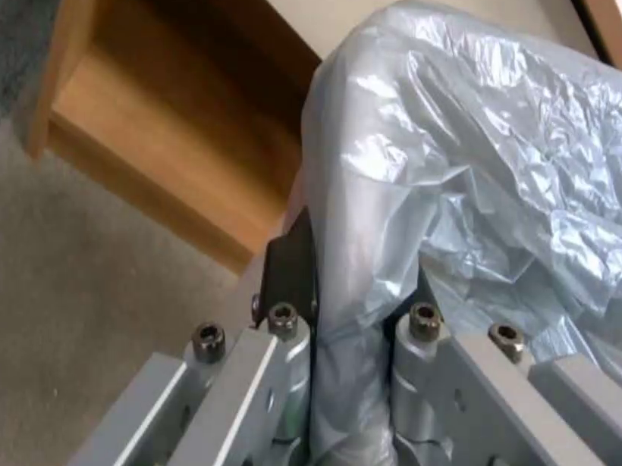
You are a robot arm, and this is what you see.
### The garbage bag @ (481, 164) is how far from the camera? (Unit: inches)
about 4.7 inches

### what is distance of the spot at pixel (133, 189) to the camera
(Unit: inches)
about 16.9 inches

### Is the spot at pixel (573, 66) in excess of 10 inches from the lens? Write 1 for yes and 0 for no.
0

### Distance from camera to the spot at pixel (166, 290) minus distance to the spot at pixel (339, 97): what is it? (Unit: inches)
about 13.3 inches

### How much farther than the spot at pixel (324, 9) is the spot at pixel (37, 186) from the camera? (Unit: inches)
about 4.3 inches

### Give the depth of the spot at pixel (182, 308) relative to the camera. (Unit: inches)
about 17.8 inches

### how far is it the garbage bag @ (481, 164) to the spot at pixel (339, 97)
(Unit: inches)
about 2.0 inches

